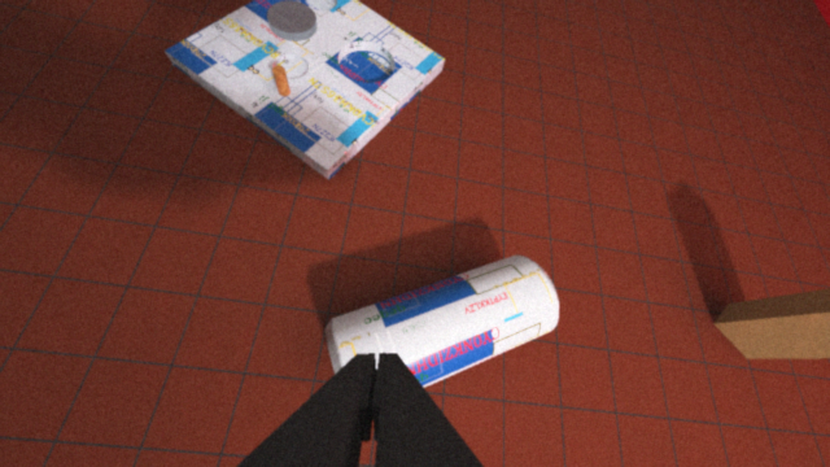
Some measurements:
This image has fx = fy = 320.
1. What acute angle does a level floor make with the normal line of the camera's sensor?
Approx. 66°.
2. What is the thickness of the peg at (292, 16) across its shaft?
Approx. 0.040 meters.
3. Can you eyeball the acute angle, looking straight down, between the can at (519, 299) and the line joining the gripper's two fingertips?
Approx. 20°.
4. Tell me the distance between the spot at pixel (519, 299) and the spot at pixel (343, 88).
Approx. 0.215 meters.
